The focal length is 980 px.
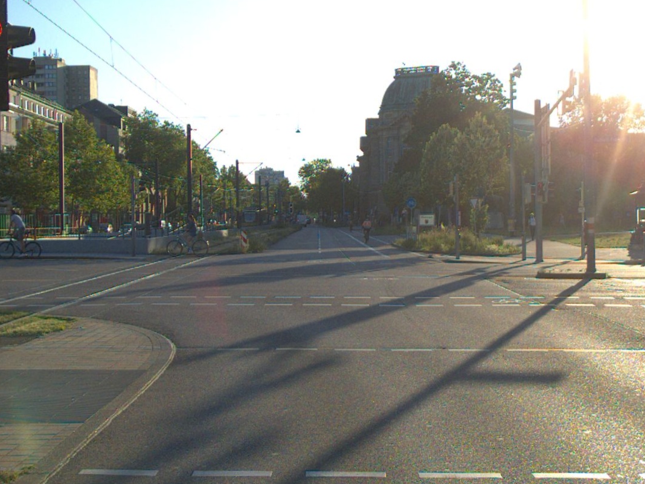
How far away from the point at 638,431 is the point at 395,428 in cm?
179

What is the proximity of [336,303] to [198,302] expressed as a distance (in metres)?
2.58

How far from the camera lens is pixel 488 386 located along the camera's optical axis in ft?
30.2

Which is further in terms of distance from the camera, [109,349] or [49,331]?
[49,331]

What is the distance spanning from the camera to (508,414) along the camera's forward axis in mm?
7881

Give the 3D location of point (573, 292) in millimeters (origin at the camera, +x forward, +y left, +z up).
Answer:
(20874, -5410, -1027)

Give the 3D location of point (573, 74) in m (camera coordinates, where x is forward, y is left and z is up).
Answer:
(33.03, -8.60, 5.47)

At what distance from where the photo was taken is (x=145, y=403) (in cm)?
835

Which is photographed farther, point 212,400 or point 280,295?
point 280,295

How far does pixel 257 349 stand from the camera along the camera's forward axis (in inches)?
466

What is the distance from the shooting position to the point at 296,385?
927 centimetres

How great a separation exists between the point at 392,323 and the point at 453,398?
6332mm

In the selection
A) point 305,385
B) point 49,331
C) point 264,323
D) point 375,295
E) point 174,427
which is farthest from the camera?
point 375,295

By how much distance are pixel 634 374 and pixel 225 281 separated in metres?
16.2

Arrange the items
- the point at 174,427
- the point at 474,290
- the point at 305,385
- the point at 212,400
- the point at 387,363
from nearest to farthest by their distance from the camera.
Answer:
the point at 174,427
the point at 212,400
the point at 305,385
the point at 387,363
the point at 474,290

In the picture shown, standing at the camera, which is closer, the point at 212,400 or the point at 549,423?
the point at 549,423

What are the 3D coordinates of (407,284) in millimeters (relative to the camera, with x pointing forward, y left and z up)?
(23716, -2087, -980)

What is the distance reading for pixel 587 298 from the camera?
19.3m

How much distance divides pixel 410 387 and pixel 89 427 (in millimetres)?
3144

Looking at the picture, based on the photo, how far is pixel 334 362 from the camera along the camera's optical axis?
35.3 ft

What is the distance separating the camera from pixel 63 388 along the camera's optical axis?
9006 mm

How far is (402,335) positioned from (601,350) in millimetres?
2786

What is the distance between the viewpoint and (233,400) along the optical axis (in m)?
8.45
